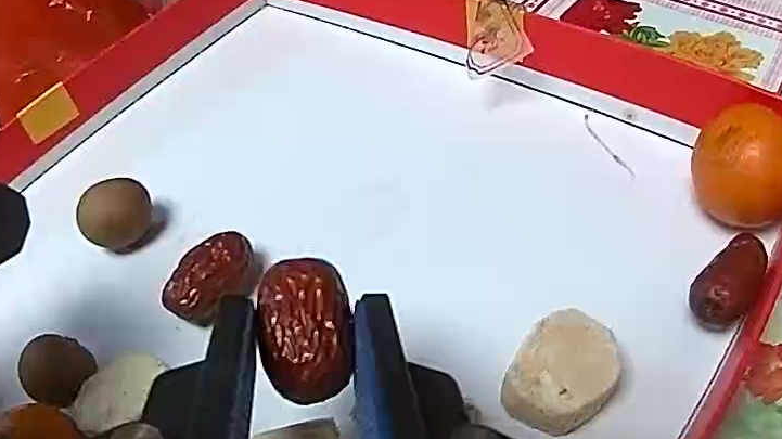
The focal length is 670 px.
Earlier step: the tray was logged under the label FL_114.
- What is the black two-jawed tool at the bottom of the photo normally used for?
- It is used for gripping and picking up objects.
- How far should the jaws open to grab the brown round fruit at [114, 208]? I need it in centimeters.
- 2.7 cm.
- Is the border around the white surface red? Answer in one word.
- Yes
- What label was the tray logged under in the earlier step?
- The tray was logged under the label FL_114.
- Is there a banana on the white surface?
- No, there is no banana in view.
